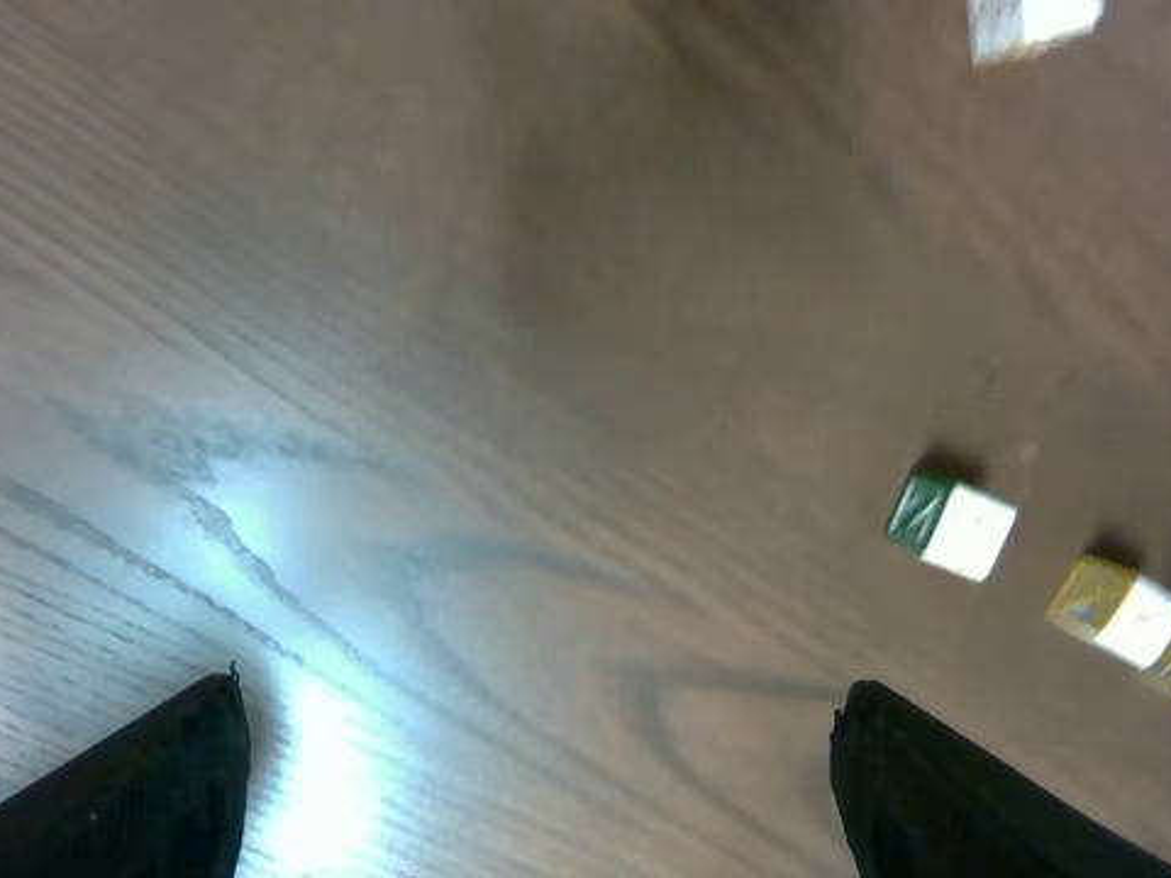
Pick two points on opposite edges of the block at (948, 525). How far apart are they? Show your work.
True span ≈ 3.3 cm
Opposite edges: (931, 565), (966, 487)
Span in the image = sqrt((966 - 931)^2 + (565 - 487)^2) = 85 px
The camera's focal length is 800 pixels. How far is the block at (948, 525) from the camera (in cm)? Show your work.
Depth = focal length * true span / span in the image = 800 * 3.3 / 85 = 31.1 cm
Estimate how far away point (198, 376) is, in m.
0.282
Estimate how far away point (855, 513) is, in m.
0.329
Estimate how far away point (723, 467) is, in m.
0.317
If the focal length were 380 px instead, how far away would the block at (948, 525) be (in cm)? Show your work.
Depth = focal length * true span / span in the image = 380 * 3.3 / 85 = 14.8 cm
